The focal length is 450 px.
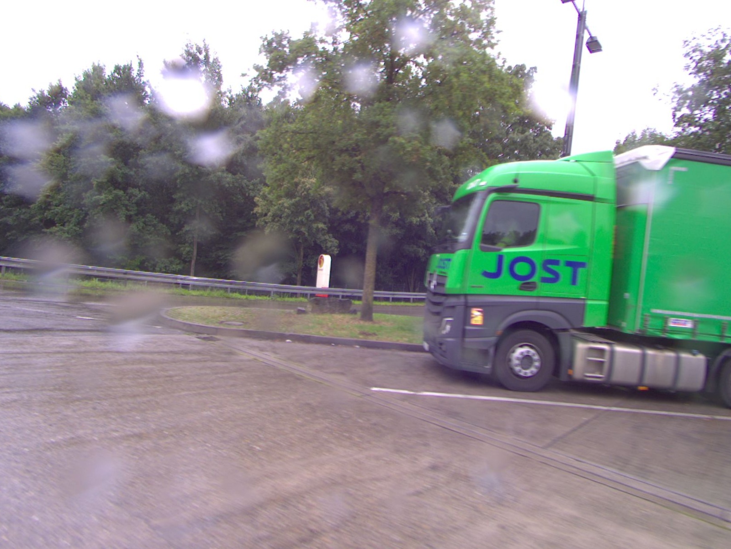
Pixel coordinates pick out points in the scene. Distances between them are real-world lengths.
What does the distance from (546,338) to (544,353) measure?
0.24m

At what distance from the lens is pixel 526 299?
704 cm

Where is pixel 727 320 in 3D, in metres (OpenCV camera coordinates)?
(5.92, 0.72, 7.13)

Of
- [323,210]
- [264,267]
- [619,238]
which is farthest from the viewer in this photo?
[264,267]

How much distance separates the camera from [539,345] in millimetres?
7129

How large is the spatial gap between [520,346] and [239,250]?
28.2 m

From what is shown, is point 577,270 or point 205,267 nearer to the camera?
point 577,270

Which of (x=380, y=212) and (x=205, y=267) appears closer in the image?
(x=380, y=212)

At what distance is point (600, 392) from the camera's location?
7581mm

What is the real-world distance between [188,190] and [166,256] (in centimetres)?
861

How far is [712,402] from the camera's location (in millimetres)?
7541

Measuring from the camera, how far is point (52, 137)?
116ft

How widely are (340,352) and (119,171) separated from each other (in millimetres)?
26215

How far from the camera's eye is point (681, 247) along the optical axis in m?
7.05

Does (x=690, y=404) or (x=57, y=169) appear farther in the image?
(x=57, y=169)

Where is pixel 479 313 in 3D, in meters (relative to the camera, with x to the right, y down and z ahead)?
(1.80, 0.59, 7.06)

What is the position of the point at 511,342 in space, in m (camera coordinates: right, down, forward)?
(2.33, 1.05, 7.08)

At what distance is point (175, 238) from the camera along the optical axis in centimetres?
3305

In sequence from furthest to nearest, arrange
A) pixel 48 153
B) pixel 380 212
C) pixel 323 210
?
pixel 48 153
pixel 323 210
pixel 380 212

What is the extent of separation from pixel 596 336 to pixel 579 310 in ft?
2.74

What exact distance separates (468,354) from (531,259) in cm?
175

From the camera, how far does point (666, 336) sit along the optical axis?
7095 millimetres

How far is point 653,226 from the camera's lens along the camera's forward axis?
704cm
